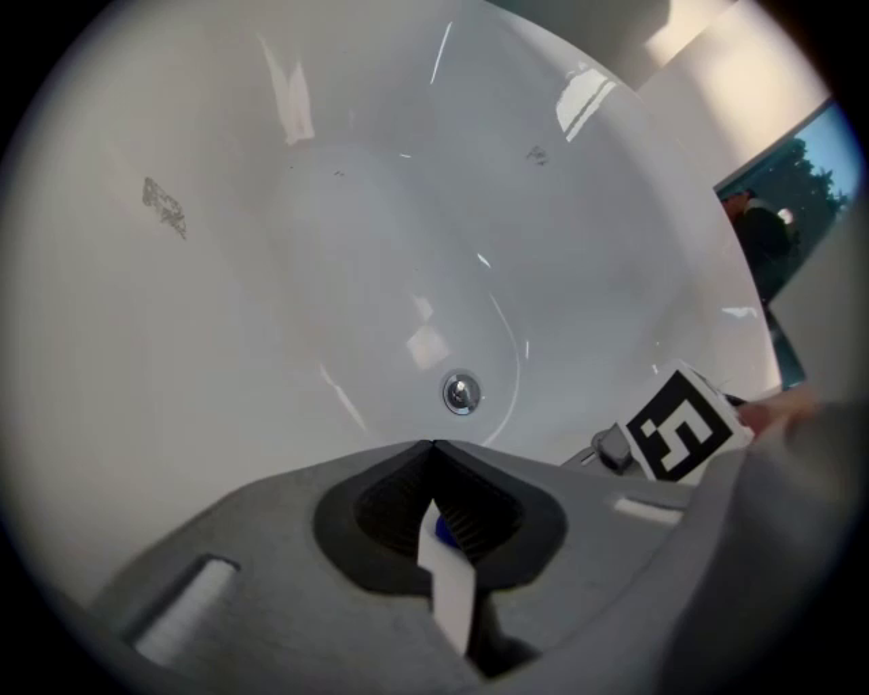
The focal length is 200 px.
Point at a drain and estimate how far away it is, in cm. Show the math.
Position in the image: (463, 394)
Opposite edges: (462, 372), (462, 414)
Size in pixels = 414 − 372 = 42 px
True size ≈ 7.4 cm
Depth = focal length × true size ÷ size in pixels = 200 × 7.4 ÷ 42 = 35.2 cm
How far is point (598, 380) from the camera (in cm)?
30.2
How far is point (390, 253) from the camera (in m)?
0.362
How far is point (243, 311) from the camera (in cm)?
25.7
